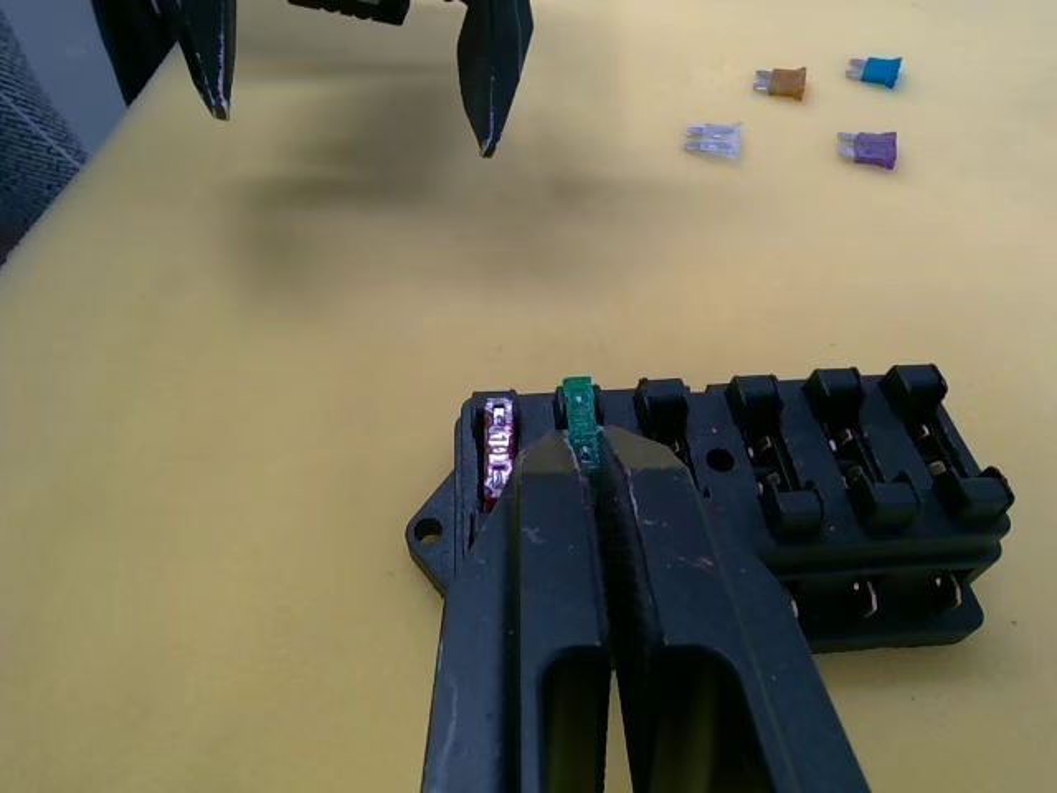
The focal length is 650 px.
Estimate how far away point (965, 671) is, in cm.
12.4
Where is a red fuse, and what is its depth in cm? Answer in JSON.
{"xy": [501, 436], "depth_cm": 11.8}
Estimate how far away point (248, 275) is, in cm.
17.6
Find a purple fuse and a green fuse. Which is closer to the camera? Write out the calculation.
Purple fuse: pixel (864, 147), depth ≈ 22.5 cm
Green fuse: pixel (578, 389), depth ≈ 11.1 cm
Compare the depths: 11.1 < 22.5
Closer: green fuse
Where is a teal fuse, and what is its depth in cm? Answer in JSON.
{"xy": [876, 70], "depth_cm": 26.1}
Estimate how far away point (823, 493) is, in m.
0.111
